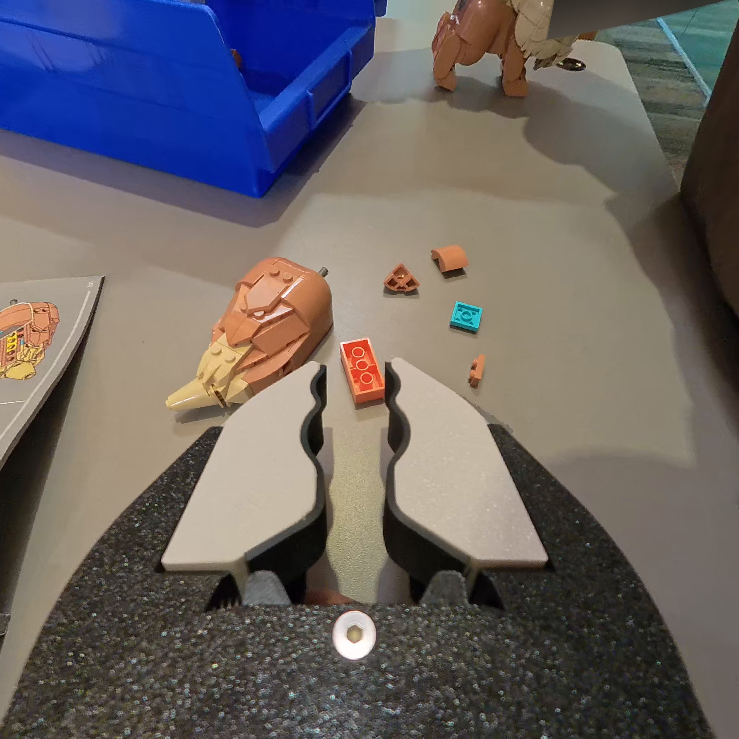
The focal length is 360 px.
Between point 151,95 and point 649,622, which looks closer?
point 649,622

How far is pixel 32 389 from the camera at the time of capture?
159 millimetres

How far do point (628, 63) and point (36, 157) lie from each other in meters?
3.65

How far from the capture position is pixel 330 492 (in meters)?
0.16

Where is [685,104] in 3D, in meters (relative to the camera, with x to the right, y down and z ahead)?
(1.909, -1.597, 2.347)

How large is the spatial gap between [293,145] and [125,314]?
0.523 ft

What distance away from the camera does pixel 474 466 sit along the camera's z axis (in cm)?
8.2

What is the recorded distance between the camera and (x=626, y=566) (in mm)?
62

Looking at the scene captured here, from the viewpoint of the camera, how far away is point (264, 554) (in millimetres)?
62

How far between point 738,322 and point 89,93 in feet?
1.42

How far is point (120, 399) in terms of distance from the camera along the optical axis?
17.5 cm

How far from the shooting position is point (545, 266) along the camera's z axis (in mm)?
247

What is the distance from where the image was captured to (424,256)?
24.6 centimetres

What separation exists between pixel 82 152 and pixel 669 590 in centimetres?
45.9

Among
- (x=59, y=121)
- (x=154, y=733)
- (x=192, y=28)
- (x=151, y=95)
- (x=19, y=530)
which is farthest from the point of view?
(x=59, y=121)

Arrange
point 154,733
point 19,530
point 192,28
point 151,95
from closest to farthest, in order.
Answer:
point 154,733 → point 19,530 → point 192,28 → point 151,95

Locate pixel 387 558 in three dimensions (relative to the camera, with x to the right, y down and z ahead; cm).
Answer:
(0.7, 7.9, 14.5)

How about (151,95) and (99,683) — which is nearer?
(99,683)

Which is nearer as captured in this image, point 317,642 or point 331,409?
point 317,642

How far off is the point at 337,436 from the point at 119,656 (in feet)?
0.42

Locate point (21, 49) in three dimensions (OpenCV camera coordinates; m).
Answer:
(-0.217, -0.197, 0.227)

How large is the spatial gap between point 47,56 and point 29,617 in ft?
1.01

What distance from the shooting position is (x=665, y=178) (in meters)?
0.31
